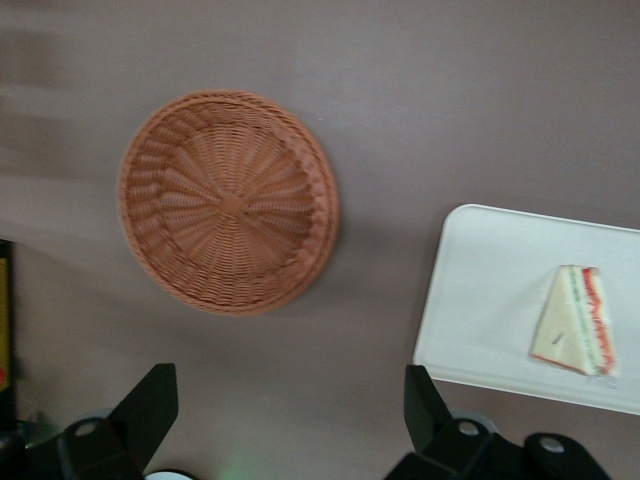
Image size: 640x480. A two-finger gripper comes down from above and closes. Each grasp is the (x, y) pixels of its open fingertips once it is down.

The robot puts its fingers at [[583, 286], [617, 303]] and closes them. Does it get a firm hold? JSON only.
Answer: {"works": false, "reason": "slips"}

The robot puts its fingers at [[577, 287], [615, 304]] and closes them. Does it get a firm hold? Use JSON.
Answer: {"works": false, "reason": "slips"}

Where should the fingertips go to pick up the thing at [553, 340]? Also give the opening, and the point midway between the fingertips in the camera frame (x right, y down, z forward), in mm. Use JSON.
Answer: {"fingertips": [[575, 381], [620, 333]], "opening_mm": 81, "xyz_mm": [345, 142, 484]}

